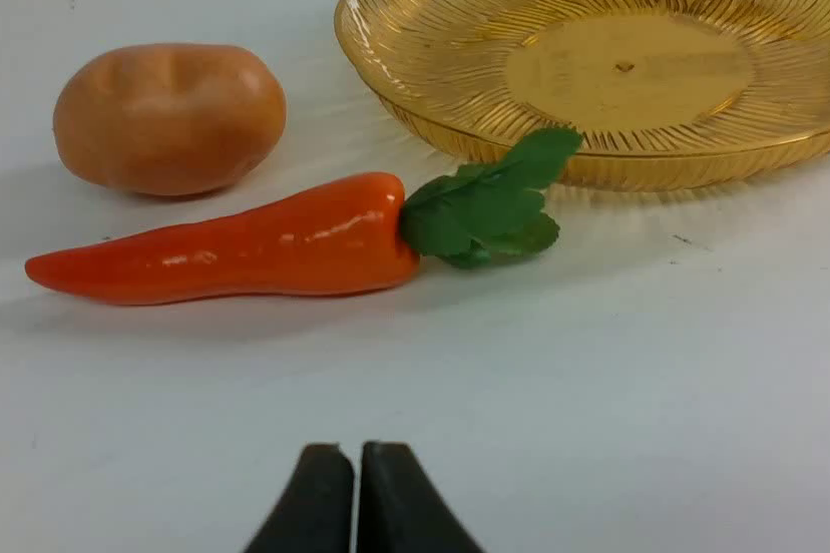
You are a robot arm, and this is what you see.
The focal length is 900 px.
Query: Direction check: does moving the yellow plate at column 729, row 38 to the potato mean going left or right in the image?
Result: Left
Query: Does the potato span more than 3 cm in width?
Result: Yes
